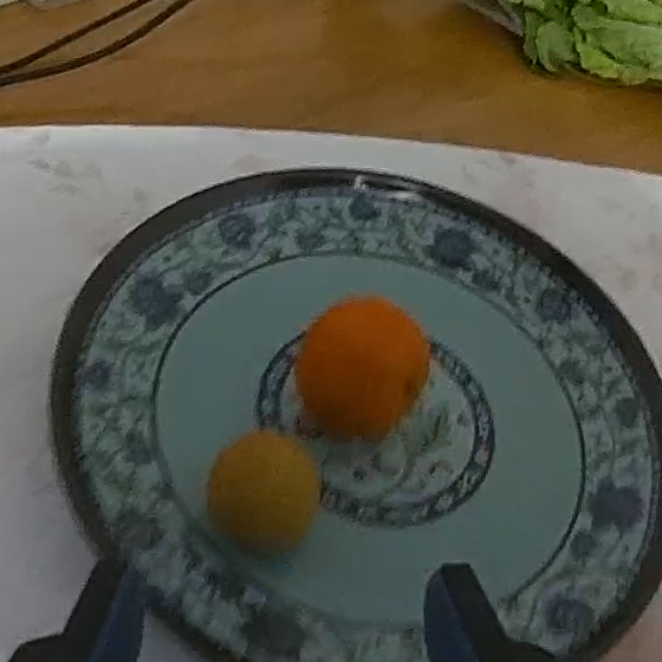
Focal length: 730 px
The blue patterned plate at (534, 462) vs the yellow fruit at (265, 484): which is smaller in real life?
The yellow fruit.

How do I get the yellow fruit at (265, 484) to the location of the blue patterned plate at (534, 462)? Answer in camera directions: left/right, up/down, forward/back. Measure in millimeters.
75 mm to the right; 0 mm up; 36 mm forward.

